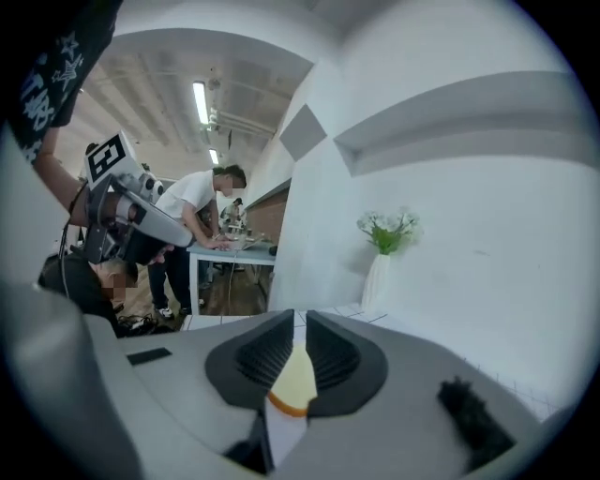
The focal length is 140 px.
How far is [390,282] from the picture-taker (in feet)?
1.473

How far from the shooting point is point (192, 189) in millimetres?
813

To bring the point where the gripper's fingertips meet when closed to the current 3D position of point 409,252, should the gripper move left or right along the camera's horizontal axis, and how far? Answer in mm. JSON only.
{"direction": "right", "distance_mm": 369}

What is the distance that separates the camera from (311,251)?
65.1 cm

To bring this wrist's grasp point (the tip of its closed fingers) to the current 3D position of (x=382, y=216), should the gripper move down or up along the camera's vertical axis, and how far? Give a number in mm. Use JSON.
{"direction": "up", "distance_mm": 120}

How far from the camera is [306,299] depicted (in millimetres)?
693

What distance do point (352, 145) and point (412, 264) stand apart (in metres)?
0.602

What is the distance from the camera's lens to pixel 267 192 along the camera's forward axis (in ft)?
6.136

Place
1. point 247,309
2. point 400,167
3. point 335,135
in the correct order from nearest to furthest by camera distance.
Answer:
point 400,167 < point 335,135 < point 247,309

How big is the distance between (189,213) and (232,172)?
458mm

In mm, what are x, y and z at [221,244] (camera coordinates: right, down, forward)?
(-541, 44, 889)

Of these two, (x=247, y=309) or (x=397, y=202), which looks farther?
(x=247, y=309)

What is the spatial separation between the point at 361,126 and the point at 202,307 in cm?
201.4

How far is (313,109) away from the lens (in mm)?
544

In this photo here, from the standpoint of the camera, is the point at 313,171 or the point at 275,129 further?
the point at 275,129

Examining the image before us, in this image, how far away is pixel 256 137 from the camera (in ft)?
9.751

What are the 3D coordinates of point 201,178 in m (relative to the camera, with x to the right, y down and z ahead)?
(-0.732, -0.433, 0.864)

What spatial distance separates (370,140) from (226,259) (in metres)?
1.065

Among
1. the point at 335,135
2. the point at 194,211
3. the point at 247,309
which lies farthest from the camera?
the point at 247,309

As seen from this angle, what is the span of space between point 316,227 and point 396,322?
0.488 meters

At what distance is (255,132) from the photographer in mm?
2374

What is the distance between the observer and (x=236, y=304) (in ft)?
5.029

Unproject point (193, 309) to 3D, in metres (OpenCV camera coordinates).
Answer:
(-0.764, 0.513, 0.797)

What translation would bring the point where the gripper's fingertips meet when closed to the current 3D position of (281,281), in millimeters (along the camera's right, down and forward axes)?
(-109, 210, 712)

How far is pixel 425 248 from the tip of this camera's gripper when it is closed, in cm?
47.0

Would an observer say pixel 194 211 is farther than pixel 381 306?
Yes

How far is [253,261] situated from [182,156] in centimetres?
485.8
